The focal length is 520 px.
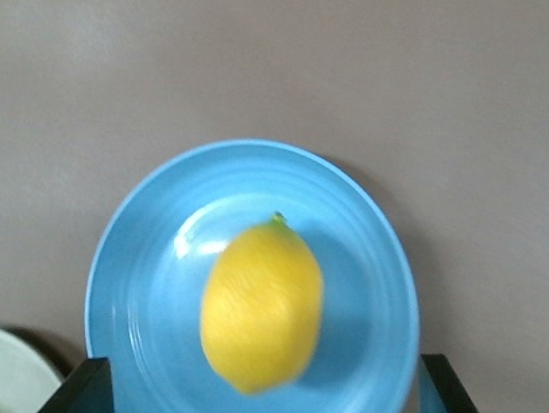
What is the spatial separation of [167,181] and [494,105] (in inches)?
7.72

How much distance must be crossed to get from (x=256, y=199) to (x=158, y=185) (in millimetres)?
60

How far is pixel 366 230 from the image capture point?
0.953ft

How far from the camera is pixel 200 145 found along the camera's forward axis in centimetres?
34.2

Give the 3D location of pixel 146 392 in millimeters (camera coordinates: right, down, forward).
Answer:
(-76, 111, 323)

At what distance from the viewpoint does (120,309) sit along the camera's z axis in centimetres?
33.1

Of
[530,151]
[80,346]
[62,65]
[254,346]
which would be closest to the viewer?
[254,346]

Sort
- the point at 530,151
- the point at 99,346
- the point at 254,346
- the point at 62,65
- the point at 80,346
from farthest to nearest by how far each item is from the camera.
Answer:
the point at 62,65
the point at 80,346
the point at 99,346
the point at 530,151
the point at 254,346

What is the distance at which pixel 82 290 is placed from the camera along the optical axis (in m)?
0.361

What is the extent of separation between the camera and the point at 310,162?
290mm

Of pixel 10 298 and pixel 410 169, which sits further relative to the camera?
pixel 10 298

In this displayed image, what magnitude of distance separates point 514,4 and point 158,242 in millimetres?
256

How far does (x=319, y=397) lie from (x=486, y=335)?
9.7 centimetres

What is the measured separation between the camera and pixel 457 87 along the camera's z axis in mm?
294

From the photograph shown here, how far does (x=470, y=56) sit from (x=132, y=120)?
223mm

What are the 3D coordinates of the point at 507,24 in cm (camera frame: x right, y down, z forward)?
(13.5, -10.5, 28.7)

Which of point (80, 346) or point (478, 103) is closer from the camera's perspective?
point (478, 103)

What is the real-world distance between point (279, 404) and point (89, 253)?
163mm

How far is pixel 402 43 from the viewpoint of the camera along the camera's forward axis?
0.306 metres

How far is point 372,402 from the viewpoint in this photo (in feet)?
0.914

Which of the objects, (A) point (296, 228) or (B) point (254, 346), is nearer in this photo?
(B) point (254, 346)

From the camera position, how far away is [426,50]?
30.1 cm

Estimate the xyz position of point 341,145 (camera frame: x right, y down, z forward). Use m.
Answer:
(0.041, -0.037, 0.312)
